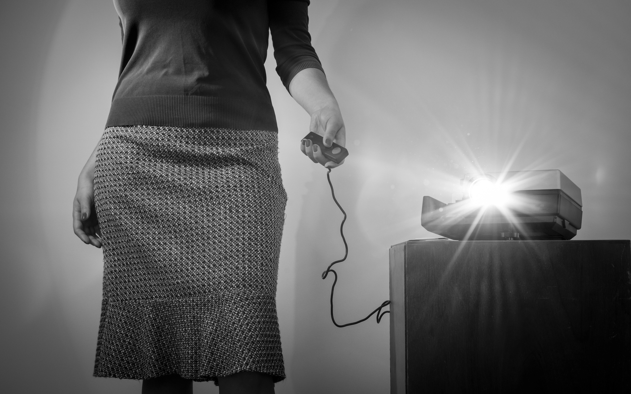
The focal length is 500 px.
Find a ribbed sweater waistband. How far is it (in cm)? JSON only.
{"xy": [192, 112], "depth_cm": 98.9}
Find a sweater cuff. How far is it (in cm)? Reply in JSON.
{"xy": [300, 68], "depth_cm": 110.3}
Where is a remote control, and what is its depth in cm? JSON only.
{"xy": [330, 151], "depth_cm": 95.0}
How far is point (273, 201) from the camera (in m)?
1.013
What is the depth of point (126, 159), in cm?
98.9
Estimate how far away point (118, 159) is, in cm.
99.3
